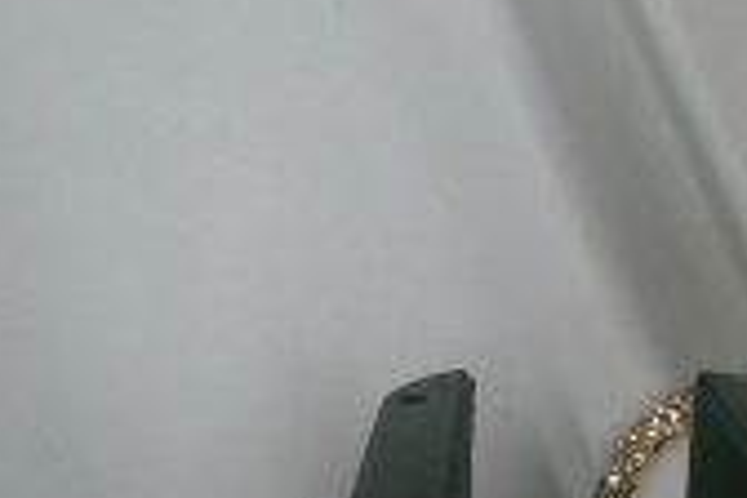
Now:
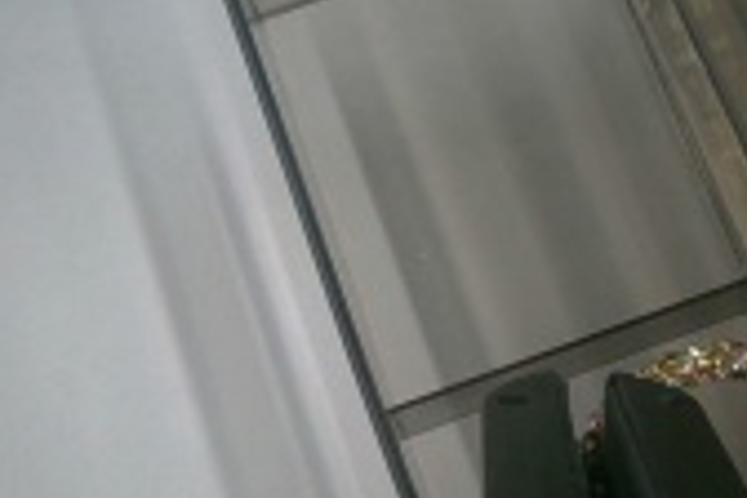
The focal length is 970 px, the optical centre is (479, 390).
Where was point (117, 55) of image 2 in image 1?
out of view
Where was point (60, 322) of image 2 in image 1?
out of view
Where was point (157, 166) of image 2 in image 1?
out of view
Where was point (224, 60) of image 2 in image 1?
out of view
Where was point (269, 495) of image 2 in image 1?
out of view
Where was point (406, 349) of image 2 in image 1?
out of view
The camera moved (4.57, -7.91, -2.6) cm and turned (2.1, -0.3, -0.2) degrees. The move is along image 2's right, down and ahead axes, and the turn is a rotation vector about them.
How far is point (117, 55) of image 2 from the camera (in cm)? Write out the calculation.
Match in image 1: out of view, so can't triangulate
Estimated depth ≈ 18.9 cm
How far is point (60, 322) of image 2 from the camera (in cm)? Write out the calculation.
Match in image 1: out of view, so can't triangulate
Estimated depth ≈ 17.6 cm
